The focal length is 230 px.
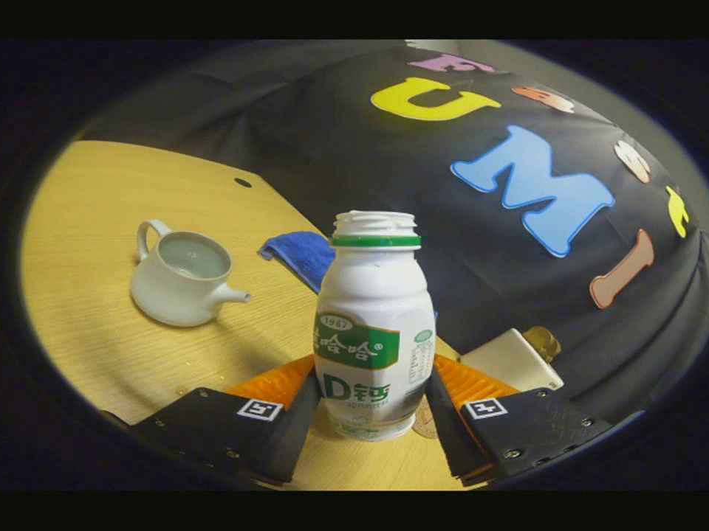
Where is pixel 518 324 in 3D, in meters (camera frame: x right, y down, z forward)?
(0.393, 0.149, 0.403)

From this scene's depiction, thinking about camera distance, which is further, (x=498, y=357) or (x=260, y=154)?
(x=260, y=154)

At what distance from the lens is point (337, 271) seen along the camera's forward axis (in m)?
0.090

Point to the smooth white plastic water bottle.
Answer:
(374, 332)

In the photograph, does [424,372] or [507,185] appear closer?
[424,372]

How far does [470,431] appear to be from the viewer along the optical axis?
47mm

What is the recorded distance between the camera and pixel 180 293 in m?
0.111

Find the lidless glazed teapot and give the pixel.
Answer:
[183, 273]

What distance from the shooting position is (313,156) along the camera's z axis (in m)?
0.520

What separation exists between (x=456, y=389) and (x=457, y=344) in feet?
1.488

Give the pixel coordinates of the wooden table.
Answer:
[98, 221]

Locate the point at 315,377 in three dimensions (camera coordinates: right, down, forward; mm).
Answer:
(-22, 70, 109)

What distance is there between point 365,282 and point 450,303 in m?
0.437

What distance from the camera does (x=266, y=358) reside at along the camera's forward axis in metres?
0.170

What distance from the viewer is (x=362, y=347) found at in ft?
0.275

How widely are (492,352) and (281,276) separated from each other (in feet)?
1.469

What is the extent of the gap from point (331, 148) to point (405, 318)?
22.14 inches

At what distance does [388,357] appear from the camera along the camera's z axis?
3.32 inches

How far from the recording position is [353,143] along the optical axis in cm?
47.6
